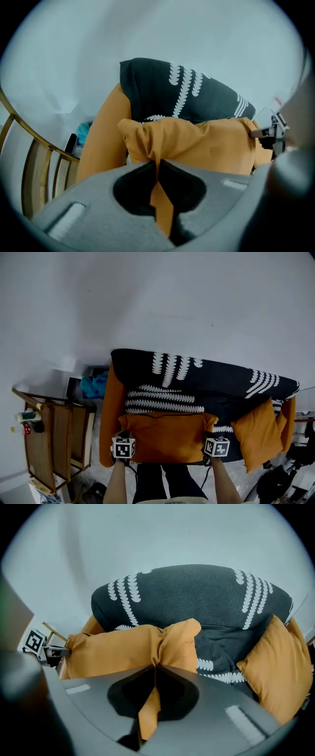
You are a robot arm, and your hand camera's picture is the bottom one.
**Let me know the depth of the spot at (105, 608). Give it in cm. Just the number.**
38.0

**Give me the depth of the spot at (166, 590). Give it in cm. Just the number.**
27.2

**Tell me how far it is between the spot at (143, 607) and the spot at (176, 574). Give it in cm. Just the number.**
19.6

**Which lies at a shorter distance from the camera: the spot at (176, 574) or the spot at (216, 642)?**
spot at (176, 574)

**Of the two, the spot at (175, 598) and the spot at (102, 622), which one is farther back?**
spot at (102, 622)

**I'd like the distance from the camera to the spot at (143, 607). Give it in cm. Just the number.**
33.8

